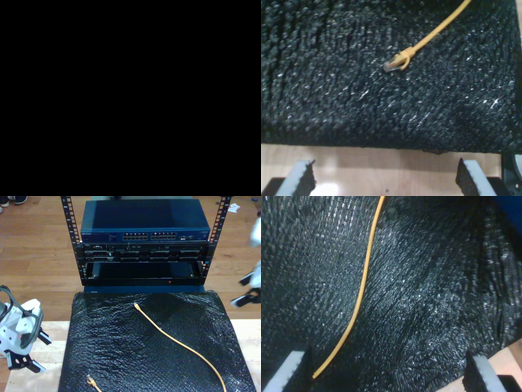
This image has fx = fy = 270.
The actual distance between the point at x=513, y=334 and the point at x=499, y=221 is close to 163mm.
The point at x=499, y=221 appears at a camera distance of 403mm.
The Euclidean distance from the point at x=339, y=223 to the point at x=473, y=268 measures 208mm.
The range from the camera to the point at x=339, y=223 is 411mm.
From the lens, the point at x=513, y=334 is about 383mm away.
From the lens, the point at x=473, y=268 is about 392mm away.
